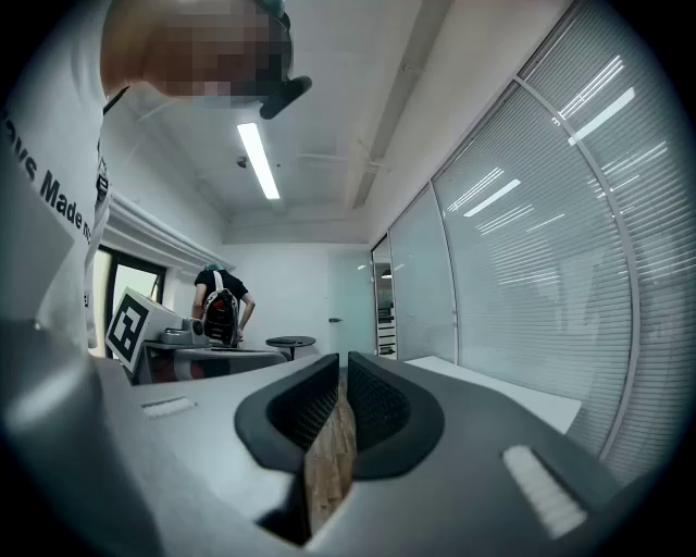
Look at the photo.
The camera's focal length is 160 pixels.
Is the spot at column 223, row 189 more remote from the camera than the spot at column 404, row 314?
Yes.

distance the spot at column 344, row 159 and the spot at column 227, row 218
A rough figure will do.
2.8 m.

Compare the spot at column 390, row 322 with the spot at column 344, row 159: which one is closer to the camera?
The spot at column 344, row 159.

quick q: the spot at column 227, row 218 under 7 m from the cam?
Yes.

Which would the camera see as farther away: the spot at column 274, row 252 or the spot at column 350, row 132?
The spot at column 274, row 252.

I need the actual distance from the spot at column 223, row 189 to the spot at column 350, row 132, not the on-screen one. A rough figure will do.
2.5 m.

